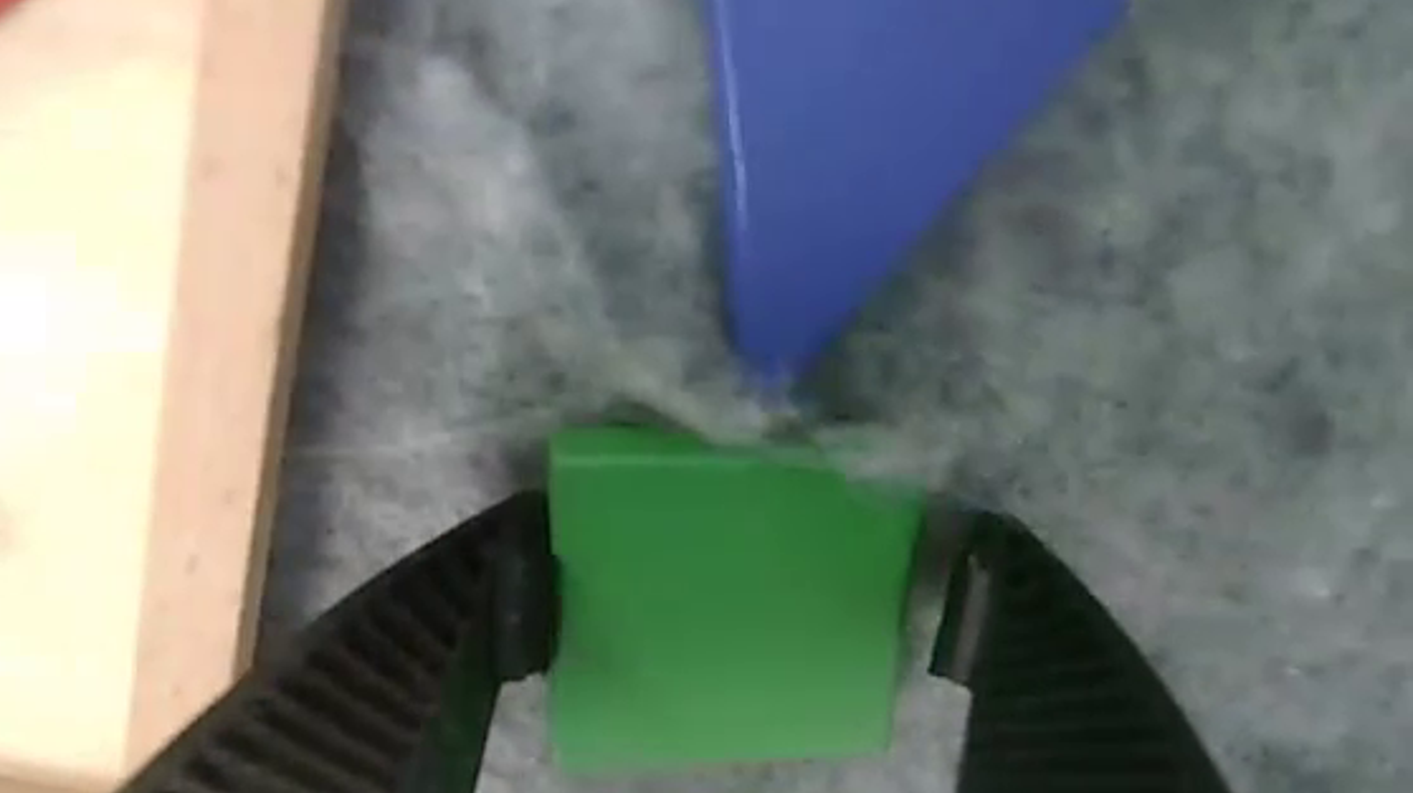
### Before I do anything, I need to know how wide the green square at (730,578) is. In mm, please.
37 mm.

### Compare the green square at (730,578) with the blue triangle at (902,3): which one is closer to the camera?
The blue triangle.

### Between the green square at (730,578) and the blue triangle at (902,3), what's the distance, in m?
0.060 m.

